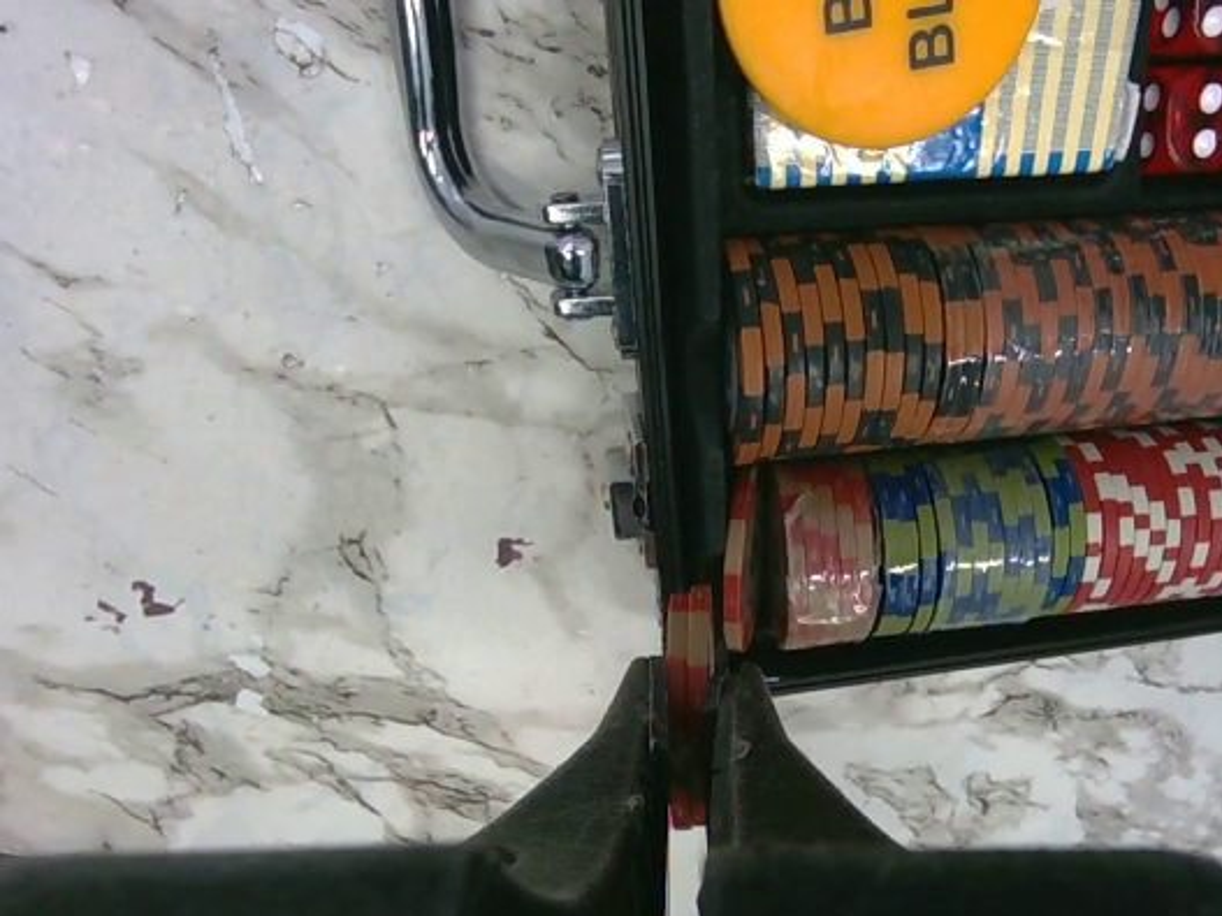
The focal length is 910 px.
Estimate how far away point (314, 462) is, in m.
0.191
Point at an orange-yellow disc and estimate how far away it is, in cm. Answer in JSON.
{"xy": [859, 70], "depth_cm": 13.2}
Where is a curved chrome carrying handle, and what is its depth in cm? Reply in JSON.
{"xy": [488, 209], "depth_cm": 15.7}
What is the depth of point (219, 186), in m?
0.161
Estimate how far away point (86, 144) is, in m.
0.154
